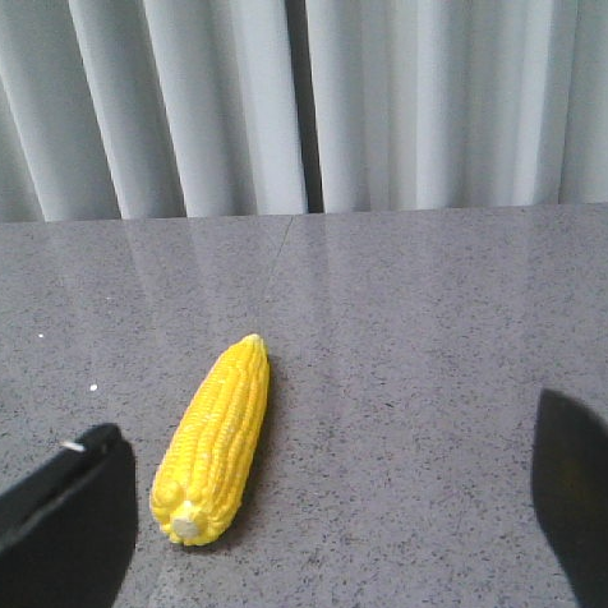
Fingertips: closer than 10 centimeters to the corn? Return a boolean.
False
